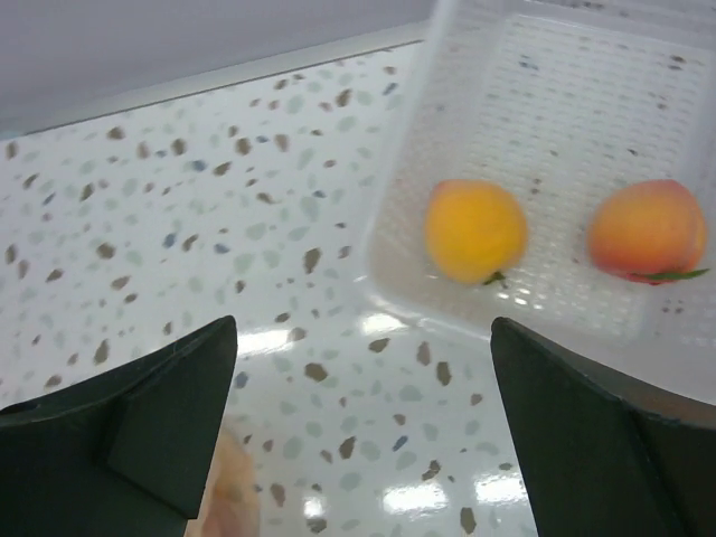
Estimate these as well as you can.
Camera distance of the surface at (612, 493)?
Roughly 76 mm from the viewpoint.
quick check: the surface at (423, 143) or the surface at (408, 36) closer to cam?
Going with the surface at (423, 143).
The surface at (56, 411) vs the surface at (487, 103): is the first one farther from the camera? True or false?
False.
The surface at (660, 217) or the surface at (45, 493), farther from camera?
My answer is the surface at (660, 217).
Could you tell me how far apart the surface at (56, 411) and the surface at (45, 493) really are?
About 13 mm apart.
